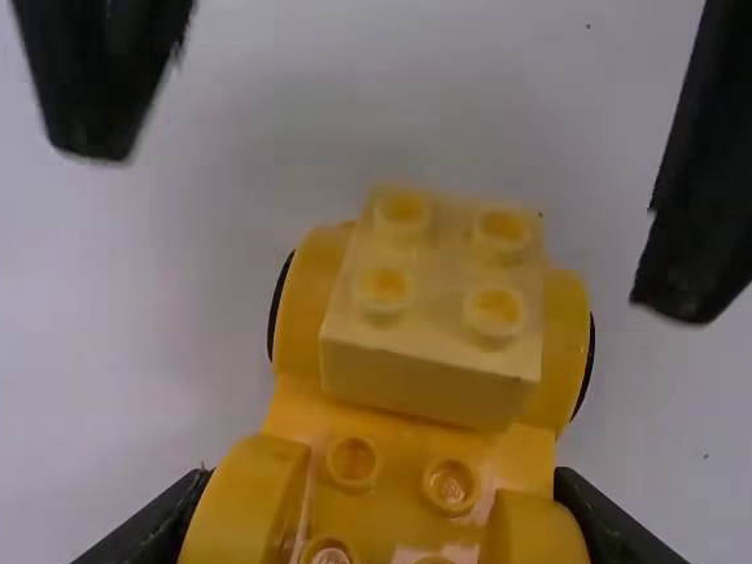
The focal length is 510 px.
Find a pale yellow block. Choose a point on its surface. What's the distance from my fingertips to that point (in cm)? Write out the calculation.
Where the fingertips would meet: pixel (370, 499), depth ≈ 9.5 cm
Pale yellow block: pixel (434, 311), depth ≈ 7.4 cm
Forward = object depth - fingertip depth = 7.4 - 9.5 = -2.1 cm
Right of the fingertips ≈ 0.9 cm
Down from the fingertips ≈ -3.5 cm
Total distance = √(forward² + right² + down²) = √((-2.1)² + 0.9² + (-3.5)²) = 4.2 cm
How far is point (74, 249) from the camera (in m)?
0.130
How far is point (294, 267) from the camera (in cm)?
8.8
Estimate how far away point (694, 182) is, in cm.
6.4
